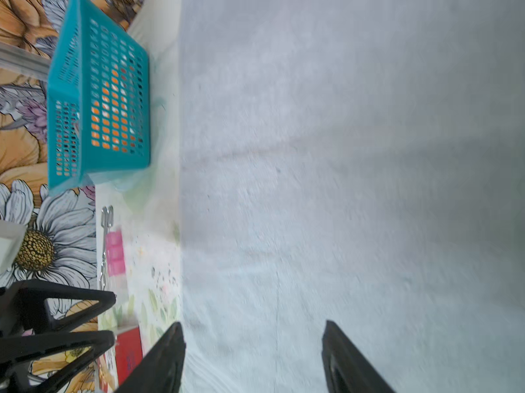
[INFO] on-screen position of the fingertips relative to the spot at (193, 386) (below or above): Above
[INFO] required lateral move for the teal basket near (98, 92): Left
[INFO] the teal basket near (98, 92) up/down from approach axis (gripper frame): 3.3 inches up
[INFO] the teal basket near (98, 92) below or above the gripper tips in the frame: Above
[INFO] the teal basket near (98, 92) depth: 12.2 inches
